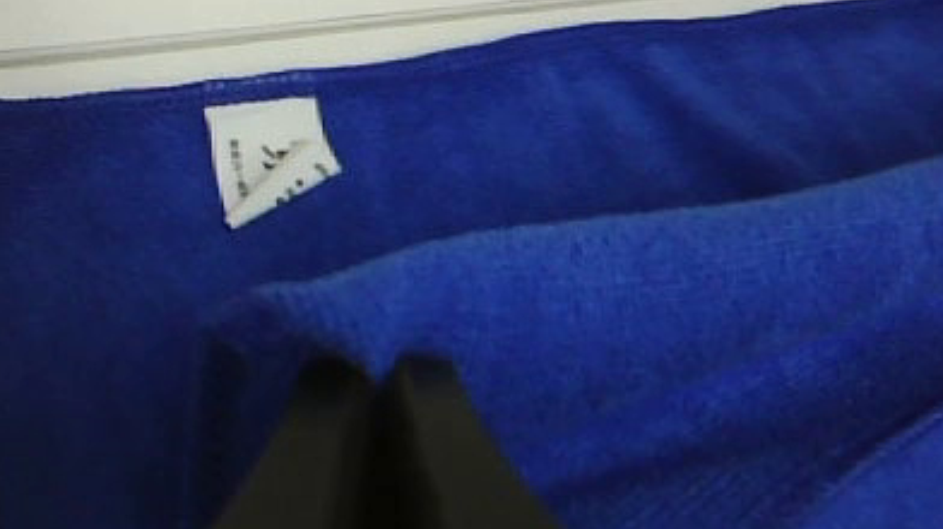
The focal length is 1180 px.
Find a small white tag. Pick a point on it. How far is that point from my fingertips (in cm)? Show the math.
Where the fingertips would meet: at (370, 447), depth ≈ 12.1 cm
Small white tag: at (270, 150), depth ≈ 24.3 cm
Forward = object depth − fingertip depth = 24.3 − 12.1 = 12.2 cm
Right of the fingertips ≈ -2.1 cm
Down from the fingertips ≈ -2.9 cm
Total distance = √(forward² + right² + down²) = √(12.2² + (-2.1)² + (-2.9)²) = 12.7 cm
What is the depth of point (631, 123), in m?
0.276
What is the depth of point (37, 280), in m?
0.217
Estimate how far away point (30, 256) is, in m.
0.218
